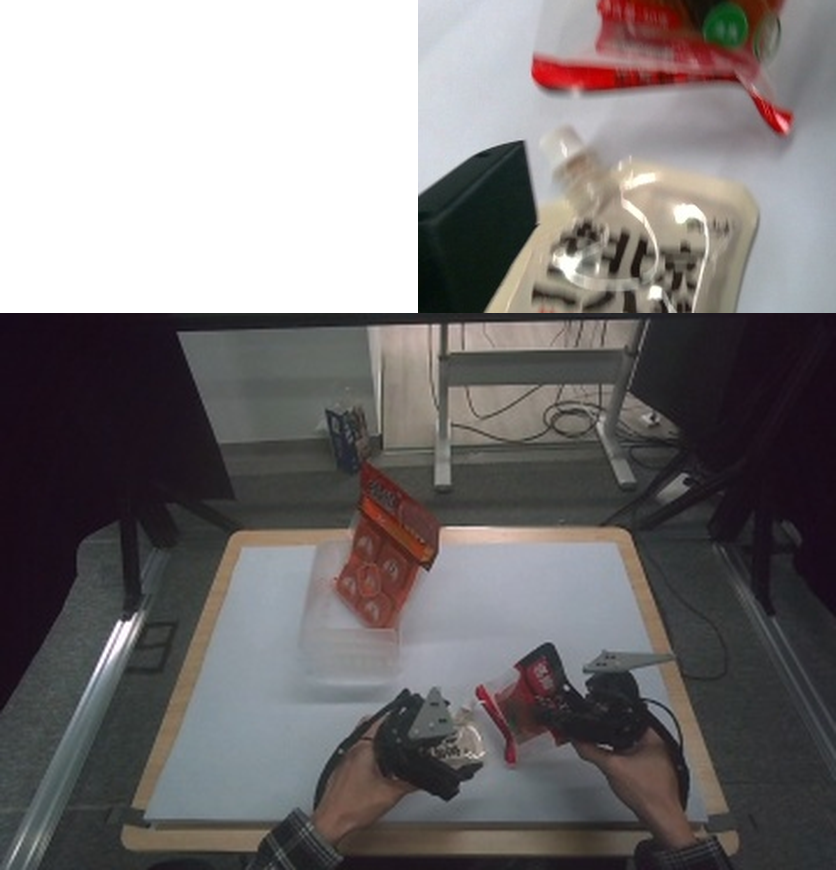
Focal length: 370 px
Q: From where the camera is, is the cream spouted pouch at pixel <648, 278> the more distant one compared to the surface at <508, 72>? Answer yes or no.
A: no
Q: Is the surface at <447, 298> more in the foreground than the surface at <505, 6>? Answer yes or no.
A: yes
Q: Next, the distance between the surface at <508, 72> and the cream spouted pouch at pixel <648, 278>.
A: 150 millimetres
